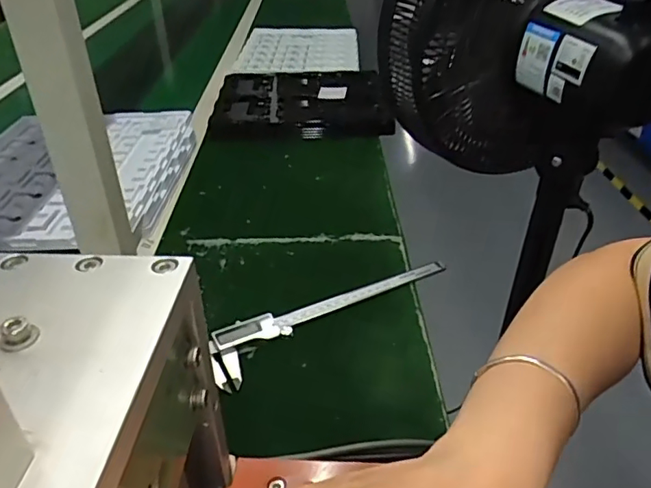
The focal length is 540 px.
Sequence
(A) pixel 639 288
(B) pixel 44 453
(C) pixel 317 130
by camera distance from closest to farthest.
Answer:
1. (B) pixel 44 453
2. (A) pixel 639 288
3. (C) pixel 317 130

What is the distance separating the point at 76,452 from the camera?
144mm

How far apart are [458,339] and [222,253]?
0.753 m

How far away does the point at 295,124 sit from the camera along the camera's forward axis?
0.921 meters

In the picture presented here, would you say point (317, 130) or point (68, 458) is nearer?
point (68, 458)

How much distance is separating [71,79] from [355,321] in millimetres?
331

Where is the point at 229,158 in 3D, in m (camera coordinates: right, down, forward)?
(-0.144, -0.127, 0.808)

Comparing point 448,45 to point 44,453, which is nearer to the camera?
point 44,453

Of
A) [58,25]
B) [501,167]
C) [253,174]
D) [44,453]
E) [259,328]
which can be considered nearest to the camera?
[44,453]

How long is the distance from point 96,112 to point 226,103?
518 millimetres

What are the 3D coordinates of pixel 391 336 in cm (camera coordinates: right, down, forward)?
(6.4, 8.9, 52.3)

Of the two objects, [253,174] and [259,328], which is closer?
[259,328]

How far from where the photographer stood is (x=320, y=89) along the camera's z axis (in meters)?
1.009

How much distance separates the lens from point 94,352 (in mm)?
170

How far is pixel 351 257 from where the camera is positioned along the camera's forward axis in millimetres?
652

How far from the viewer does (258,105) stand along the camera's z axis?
0.988 m

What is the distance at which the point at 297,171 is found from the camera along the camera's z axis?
2.629ft

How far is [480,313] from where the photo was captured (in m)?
1.188

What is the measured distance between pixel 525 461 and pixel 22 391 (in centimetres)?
20.5

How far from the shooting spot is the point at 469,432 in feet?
0.869

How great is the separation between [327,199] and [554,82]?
318 millimetres

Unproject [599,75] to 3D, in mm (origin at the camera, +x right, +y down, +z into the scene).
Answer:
(250, -153, 494)

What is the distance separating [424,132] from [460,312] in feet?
2.115
